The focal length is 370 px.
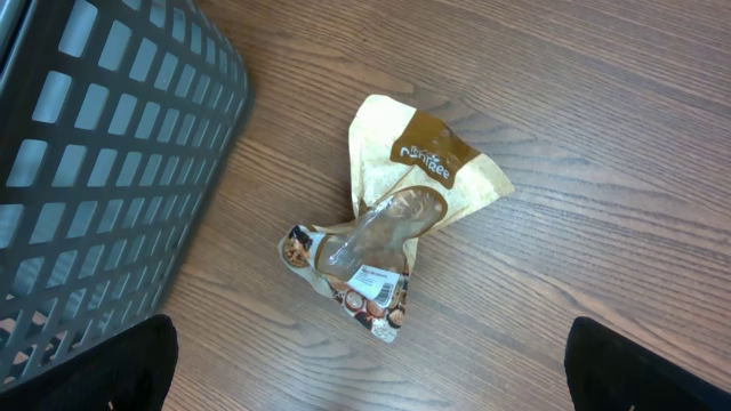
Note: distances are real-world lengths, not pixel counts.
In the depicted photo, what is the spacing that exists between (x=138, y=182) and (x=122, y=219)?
34 mm

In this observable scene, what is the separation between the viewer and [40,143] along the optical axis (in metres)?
0.198

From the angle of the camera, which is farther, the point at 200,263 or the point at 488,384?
the point at 200,263

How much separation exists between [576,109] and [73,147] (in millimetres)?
409

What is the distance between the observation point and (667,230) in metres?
0.349

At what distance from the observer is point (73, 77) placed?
19.7 centimetres

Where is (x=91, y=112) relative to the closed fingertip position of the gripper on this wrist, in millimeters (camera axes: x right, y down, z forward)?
(-163, -90, 123)

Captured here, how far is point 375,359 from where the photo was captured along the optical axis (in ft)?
1.307

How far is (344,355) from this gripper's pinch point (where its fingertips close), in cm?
33.5

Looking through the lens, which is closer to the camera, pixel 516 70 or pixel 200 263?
pixel 516 70

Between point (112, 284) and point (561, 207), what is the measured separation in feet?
1.387

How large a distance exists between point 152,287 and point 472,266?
0.337 metres

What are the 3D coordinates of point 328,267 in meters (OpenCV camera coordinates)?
(-0.035, 0.053, 0.329)

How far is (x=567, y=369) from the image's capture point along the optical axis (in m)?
0.089

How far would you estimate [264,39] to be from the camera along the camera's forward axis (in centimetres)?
40.9

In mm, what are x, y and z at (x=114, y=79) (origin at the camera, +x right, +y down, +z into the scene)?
(-153, -77, 222)

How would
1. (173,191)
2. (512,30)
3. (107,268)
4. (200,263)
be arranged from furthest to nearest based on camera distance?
(200,263)
(512,30)
(173,191)
(107,268)

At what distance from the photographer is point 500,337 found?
37.7cm

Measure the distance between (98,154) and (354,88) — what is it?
9.51 inches

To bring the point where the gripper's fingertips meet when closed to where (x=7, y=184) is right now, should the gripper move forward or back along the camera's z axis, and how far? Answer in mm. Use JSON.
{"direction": "forward", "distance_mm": 96}

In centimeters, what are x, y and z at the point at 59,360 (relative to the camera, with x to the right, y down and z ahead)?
(-24.9, 12.4, 29.6)

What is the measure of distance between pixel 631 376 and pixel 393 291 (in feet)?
0.923

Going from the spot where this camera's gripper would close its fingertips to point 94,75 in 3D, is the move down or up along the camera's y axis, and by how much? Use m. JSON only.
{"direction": "up", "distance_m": 0.108}

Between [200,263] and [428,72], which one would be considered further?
[200,263]

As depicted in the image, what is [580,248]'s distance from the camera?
362mm

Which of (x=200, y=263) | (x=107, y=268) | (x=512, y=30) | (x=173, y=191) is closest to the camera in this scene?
(x=107, y=268)

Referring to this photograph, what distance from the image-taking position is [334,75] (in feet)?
1.303
